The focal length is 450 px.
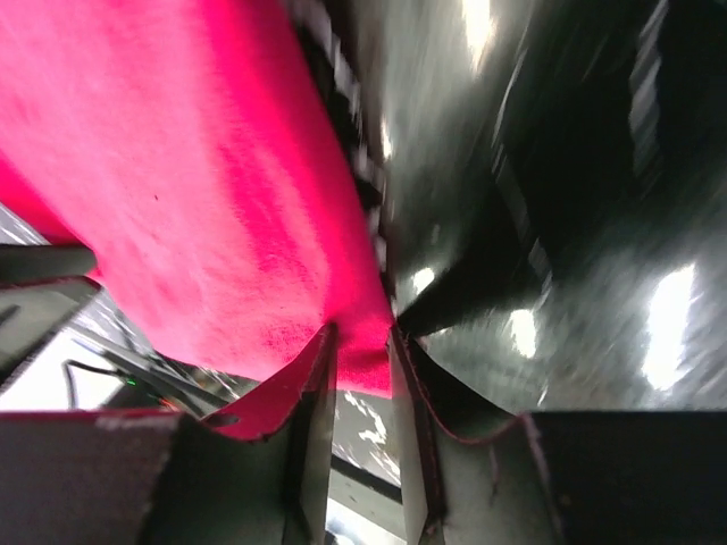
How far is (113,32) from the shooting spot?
99mm

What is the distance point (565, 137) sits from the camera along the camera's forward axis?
73 mm

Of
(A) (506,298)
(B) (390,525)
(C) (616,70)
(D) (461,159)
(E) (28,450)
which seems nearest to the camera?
(E) (28,450)

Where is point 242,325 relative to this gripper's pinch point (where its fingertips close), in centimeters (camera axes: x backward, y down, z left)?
(-2.0, -0.1, 4.6)

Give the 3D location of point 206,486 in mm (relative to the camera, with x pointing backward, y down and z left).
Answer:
(-43, 21, 16)

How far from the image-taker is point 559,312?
103mm

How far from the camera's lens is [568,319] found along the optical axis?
0.103 metres

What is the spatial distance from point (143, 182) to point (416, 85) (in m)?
0.100

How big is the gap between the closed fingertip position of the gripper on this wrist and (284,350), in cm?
3.5

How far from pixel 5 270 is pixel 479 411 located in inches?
10.81

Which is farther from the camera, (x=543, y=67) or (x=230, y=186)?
(x=230, y=186)

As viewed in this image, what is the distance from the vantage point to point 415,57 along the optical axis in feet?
0.253

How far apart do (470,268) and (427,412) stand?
0.042 m

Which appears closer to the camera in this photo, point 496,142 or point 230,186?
point 496,142

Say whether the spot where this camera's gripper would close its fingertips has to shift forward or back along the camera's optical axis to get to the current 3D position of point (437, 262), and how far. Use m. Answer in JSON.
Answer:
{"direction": "back", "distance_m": 0.036}

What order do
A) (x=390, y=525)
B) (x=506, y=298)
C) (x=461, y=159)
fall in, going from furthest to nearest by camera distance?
(x=390, y=525) > (x=506, y=298) > (x=461, y=159)

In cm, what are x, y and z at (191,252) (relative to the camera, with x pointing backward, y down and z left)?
(-15.3, -0.9, 6.1)

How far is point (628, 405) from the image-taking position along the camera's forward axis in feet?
0.374

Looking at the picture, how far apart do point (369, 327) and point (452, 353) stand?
2.8 centimetres

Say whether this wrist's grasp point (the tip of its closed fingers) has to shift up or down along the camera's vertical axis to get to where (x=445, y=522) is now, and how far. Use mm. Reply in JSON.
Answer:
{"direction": "down", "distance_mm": 18}

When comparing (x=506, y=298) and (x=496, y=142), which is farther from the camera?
(x=506, y=298)

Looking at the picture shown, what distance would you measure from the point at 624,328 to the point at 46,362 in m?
0.901

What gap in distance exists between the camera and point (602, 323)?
98 mm

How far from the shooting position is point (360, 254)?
11.8 centimetres

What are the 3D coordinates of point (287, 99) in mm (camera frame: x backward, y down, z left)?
(-90, -36, 16)

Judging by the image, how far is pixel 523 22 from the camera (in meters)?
0.064

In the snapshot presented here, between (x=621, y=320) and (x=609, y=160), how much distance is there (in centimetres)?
3.9
